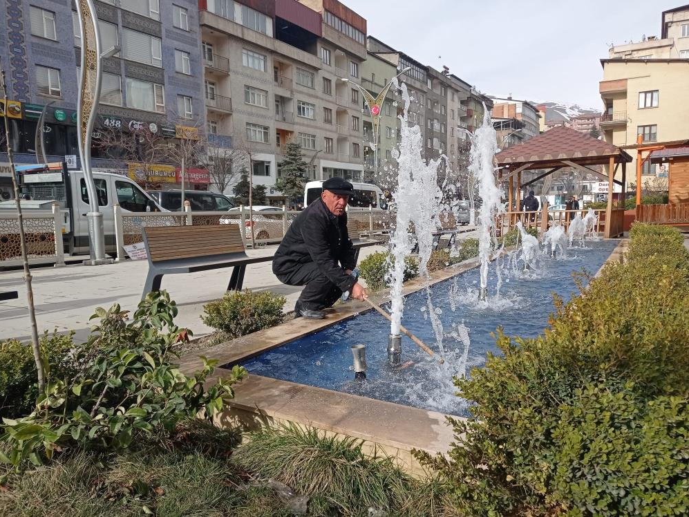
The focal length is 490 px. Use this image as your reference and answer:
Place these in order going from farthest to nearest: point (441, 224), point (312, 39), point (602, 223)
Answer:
point (312, 39) > point (602, 223) > point (441, 224)

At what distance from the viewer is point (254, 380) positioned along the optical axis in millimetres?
3043

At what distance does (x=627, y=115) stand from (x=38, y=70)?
45349 mm

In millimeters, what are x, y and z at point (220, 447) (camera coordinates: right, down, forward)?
(-627, 952, 2488)

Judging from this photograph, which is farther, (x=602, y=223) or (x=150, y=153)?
(x=150, y=153)

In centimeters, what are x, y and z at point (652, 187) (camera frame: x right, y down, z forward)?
(2425, -559, 3895)

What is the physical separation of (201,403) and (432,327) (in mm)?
3128

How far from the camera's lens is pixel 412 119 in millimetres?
57442

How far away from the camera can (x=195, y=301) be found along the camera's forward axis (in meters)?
6.65

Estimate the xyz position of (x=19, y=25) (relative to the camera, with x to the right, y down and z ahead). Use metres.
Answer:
(-14.60, -10.48, 22.18)

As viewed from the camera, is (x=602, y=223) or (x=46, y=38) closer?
(x=602, y=223)

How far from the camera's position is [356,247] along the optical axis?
7.09 metres

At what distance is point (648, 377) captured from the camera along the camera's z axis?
1556 millimetres

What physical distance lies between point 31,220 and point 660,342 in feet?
36.8

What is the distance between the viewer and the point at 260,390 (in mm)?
2861

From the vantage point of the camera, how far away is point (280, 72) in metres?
38.9

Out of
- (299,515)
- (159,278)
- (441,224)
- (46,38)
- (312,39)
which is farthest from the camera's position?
(312,39)

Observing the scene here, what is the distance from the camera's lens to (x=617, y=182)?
680 inches

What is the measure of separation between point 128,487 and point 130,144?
2680 centimetres

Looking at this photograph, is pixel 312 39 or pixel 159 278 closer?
pixel 159 278

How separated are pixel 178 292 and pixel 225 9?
1248 inches

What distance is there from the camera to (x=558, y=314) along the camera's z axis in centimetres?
233

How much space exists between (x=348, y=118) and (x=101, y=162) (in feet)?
86.4
